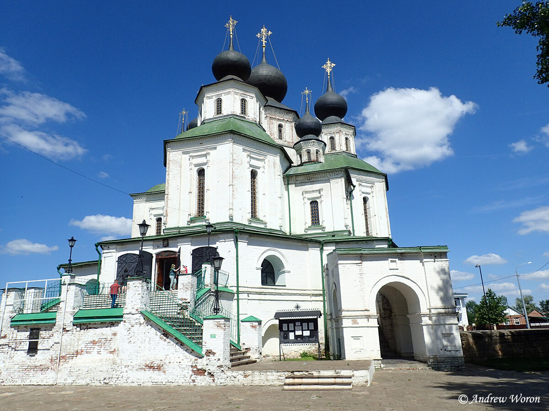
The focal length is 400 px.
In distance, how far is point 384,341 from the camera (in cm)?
2266

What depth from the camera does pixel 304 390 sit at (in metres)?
11.5

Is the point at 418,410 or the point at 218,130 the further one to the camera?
the point at 218,130

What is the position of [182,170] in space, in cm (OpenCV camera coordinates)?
(-554, -213, 2425)

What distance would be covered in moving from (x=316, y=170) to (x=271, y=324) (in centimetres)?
1130

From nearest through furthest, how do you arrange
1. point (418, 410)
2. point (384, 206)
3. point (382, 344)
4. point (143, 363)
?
1. point (418, 410)
2. point (143, 363)
3. point (382, 344)
4. point (384, 206)

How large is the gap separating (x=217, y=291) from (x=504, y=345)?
15.8 meters

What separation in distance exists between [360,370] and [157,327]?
6.69 meters

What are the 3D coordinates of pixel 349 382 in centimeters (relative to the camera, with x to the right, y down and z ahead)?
(216, 513, 1164)

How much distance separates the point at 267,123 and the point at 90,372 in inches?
943

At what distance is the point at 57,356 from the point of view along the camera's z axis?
46.6 feet

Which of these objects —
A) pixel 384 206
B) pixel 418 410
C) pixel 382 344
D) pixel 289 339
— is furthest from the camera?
pixel 384 206

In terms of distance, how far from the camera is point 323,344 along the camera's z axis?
20.9 metres

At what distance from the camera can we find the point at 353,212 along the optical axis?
28625 millimetres

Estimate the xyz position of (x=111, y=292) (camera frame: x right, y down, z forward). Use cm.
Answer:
(-621, 330, 1537)

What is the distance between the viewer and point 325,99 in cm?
3728

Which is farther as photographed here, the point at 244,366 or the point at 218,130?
the point at 218,130

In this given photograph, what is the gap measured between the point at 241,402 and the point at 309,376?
2.77 meters

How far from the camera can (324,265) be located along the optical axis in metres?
23.0

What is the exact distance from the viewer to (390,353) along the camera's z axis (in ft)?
71.1

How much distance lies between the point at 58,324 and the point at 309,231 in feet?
52.8

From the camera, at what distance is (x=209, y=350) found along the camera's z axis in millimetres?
12711

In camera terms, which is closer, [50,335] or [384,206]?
[50,335]
